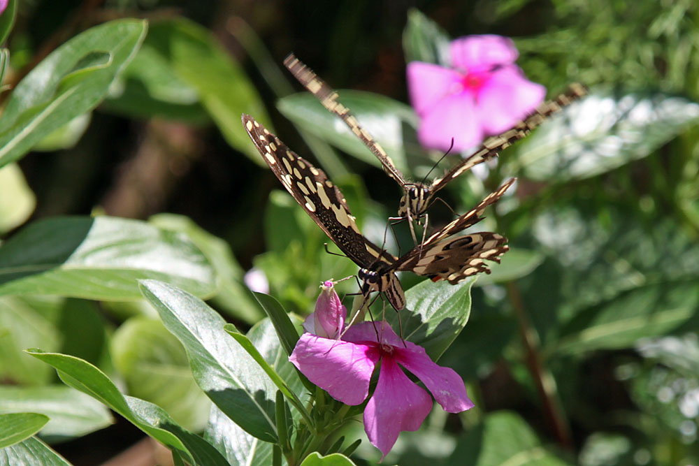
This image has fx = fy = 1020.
Between the butterfly at (420,190) and the pink periwinkle flower at (392,381), the distance is 2.6 inches.
The z-distance from the camera to the surface at (359,250) is 10.0 inches.
By my estimate, the butterfly at (420,190) is 11.3 inches from the camera.
The camera is separated from the green leaf at (217,360) by 10.0 inches.
The depth of the pink periwinkle flower at (392,381) is 9.4 inches.
